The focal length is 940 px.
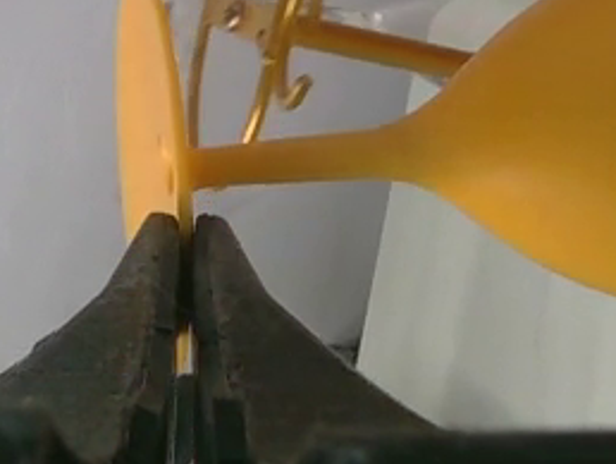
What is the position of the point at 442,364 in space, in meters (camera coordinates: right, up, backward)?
(0.101, -0.099, -0.744)

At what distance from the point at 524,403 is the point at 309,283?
289 mm

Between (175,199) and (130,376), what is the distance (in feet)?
0.21

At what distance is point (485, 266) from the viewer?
706 millimetres

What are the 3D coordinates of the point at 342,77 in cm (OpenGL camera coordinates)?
(3.1, 14.3, -86.4)

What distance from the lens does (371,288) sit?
92.1 cm

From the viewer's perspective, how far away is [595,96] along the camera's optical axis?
0.561 ft

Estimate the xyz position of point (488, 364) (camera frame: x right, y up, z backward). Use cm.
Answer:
(12.5, -9.2, -69.4)

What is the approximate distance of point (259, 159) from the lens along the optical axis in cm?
17.3

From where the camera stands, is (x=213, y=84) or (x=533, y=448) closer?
(x=533, y=448)

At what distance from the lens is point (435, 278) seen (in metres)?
0.76

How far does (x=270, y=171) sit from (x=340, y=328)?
2.477ft

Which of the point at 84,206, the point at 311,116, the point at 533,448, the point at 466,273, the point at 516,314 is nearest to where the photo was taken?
the point at 533,448

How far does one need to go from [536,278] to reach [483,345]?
0.07m

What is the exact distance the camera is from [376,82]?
87.4 cm

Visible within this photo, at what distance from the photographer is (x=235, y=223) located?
0.86 meters

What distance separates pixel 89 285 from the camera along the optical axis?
0.82 meters

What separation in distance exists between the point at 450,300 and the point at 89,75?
0.35m

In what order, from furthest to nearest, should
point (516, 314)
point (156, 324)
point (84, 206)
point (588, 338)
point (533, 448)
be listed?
1. point (84, 206)
2. point (516, 314)
3. point (588, 338)
4. point (156, 324)
5. point (533, 448)

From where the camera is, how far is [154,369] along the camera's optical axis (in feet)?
0.29

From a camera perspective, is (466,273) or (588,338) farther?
(466,273)

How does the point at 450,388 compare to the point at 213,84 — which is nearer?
the point at 450,388

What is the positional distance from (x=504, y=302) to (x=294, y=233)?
254 mm
